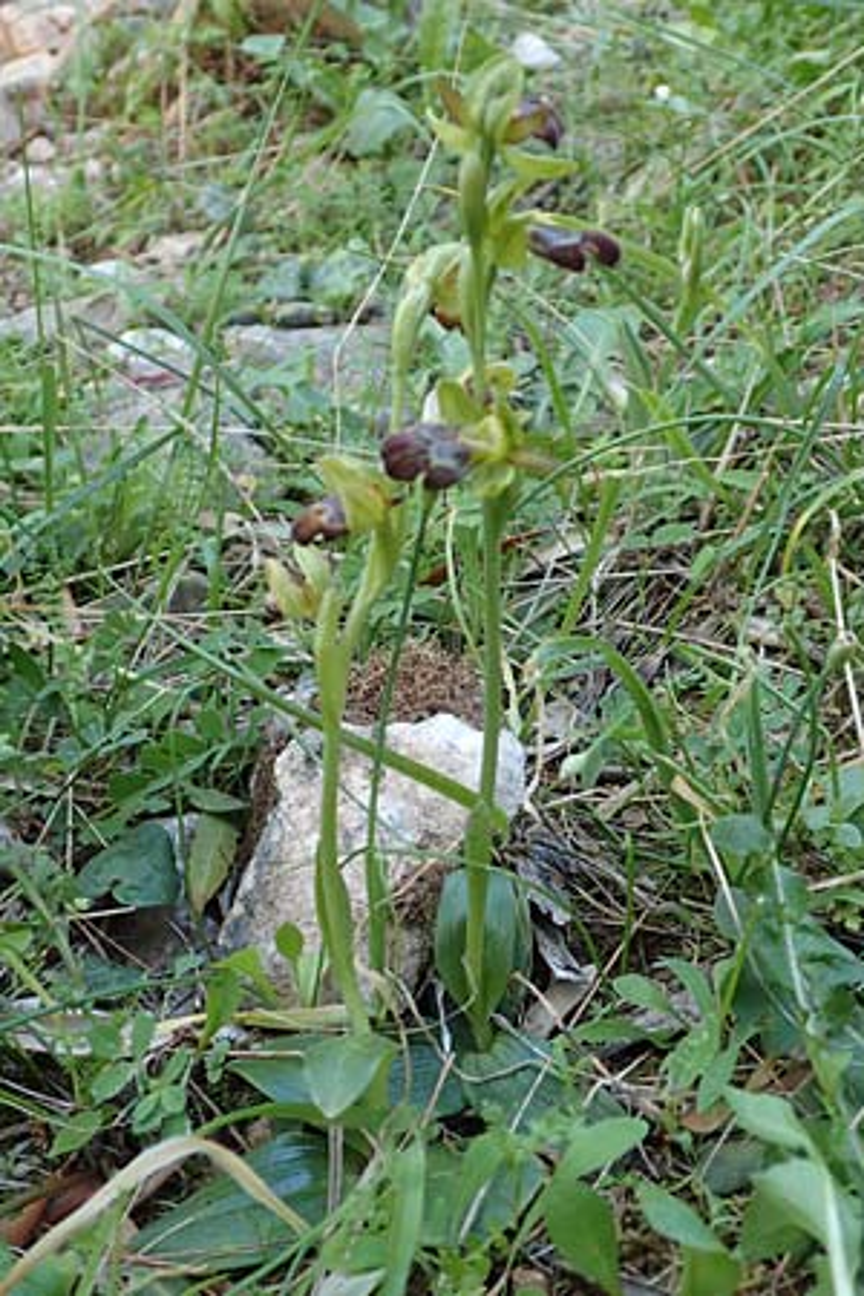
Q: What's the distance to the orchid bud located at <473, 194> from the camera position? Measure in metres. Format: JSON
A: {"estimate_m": 0.555}
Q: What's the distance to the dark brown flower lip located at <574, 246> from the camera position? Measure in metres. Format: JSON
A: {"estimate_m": 0.565}
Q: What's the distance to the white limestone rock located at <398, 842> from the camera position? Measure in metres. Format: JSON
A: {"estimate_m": 0.680}
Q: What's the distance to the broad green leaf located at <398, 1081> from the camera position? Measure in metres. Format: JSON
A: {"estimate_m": 0.629}
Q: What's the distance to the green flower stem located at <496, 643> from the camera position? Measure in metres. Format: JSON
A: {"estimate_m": 0.590}
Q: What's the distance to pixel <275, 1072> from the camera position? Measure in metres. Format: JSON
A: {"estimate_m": 0.622}
